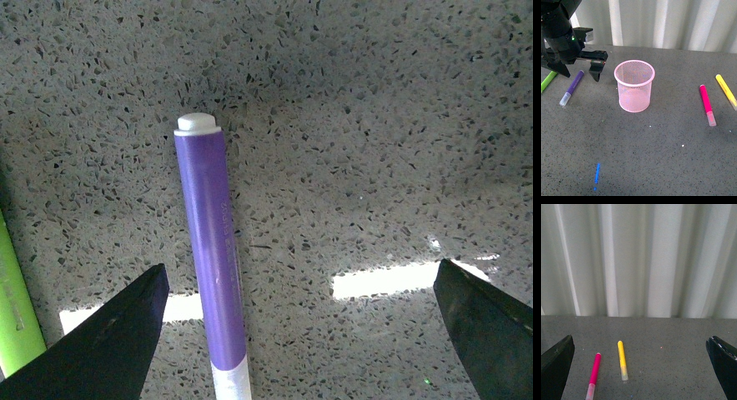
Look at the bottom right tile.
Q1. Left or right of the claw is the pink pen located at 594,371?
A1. From what I can see, left.

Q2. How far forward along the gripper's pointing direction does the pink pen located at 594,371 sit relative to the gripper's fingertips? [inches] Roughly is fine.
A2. 8 inches.

